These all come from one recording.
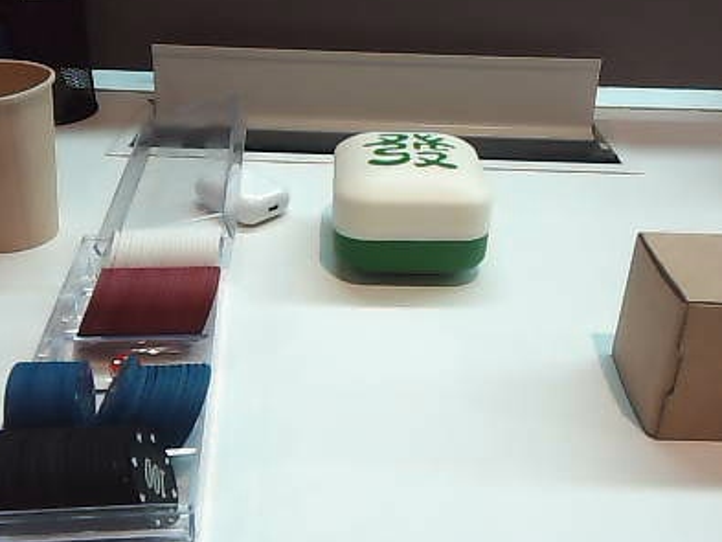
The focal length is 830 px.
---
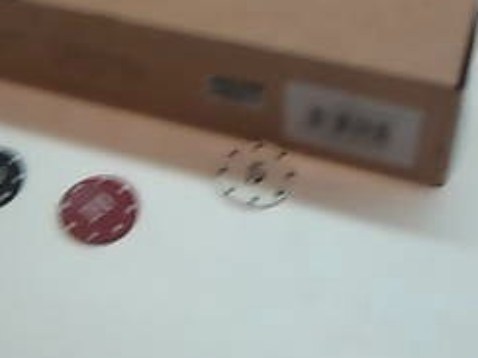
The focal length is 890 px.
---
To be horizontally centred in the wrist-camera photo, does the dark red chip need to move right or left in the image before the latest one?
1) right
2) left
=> 1)
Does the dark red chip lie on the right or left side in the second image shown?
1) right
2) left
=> 2)
